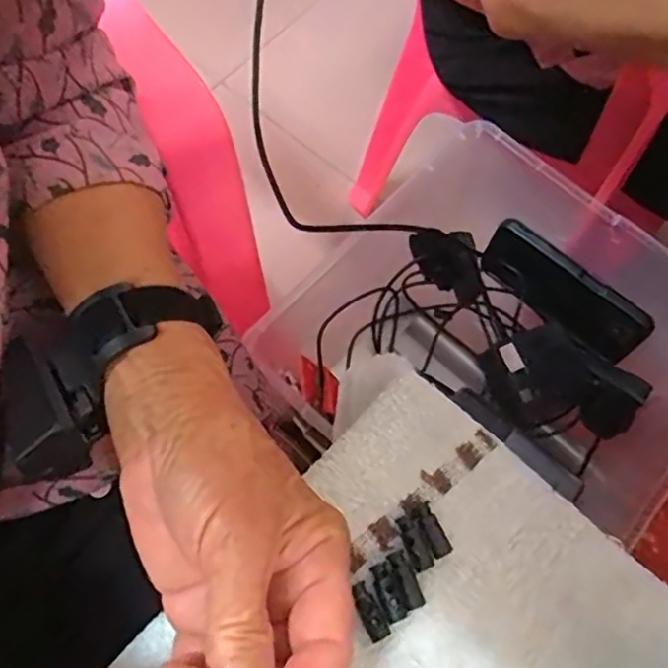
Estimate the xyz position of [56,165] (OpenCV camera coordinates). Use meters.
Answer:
(-0.133, -0.081, 0.307)

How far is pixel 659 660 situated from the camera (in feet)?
0.887

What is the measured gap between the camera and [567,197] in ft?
1.781

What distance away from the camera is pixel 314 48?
1.148 meters

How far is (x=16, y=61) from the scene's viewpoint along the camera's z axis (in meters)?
0.293

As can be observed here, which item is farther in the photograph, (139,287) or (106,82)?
(106,82)

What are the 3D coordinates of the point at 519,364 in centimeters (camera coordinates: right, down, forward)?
(16.8, 2.7, 57.8)

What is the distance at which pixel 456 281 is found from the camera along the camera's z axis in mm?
628

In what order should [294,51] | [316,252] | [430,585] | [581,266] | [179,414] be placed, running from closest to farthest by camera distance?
[179,414] < [430,585] < [581,266] < [316,252] < [294,51]

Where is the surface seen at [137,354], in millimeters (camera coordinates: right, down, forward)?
(-83, 9, 269)

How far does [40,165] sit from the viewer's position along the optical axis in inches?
12.15

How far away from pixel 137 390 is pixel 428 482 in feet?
0.448

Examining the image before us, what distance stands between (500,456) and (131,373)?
171mm

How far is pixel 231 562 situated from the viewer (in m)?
0.218

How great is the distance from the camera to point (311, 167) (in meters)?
0.964

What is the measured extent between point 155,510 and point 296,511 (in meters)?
0.055

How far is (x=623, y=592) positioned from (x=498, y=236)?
0.395m

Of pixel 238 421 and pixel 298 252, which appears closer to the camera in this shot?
pixel 238 421

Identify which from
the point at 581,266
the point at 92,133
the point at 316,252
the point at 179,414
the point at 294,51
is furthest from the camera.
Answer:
the point at 294,51

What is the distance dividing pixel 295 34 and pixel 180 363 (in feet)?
3.415

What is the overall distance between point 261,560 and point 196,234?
26.0 cm

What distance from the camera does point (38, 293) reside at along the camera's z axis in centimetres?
34.6

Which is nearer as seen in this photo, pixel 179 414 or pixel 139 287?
pixel 179 414
